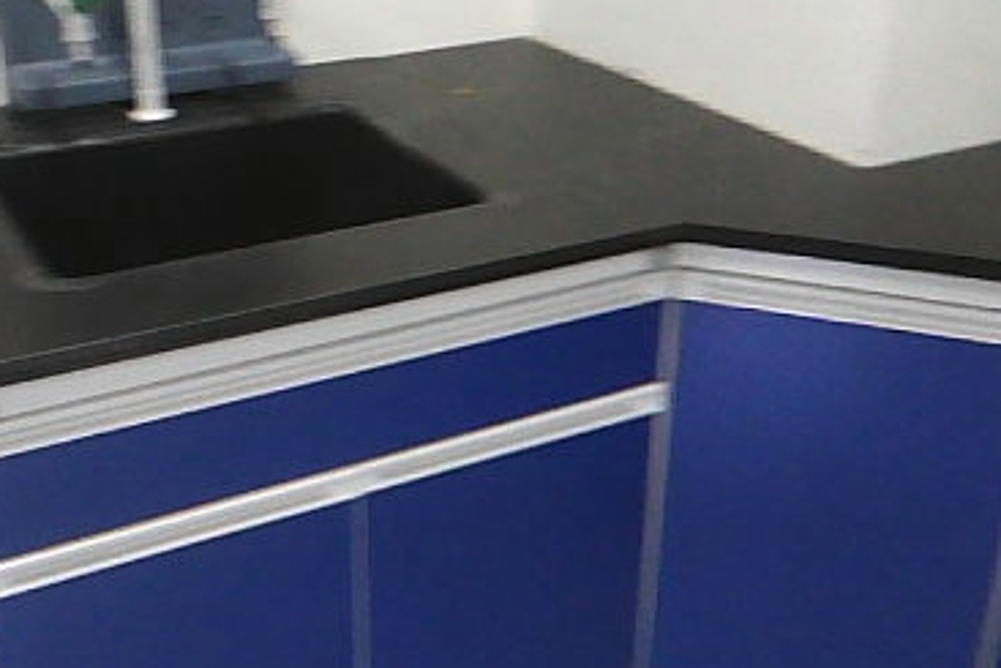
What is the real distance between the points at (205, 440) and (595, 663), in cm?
67.0
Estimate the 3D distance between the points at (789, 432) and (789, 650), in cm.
30.3
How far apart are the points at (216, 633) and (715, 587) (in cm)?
63.1
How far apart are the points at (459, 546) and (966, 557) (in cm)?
57.7
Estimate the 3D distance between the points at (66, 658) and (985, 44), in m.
1.259
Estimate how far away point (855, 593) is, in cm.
158.4
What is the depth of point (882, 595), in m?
1.569
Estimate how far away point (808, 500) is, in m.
1.565
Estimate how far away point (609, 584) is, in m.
1.636
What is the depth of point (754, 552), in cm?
159.2
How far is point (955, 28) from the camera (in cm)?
156.6
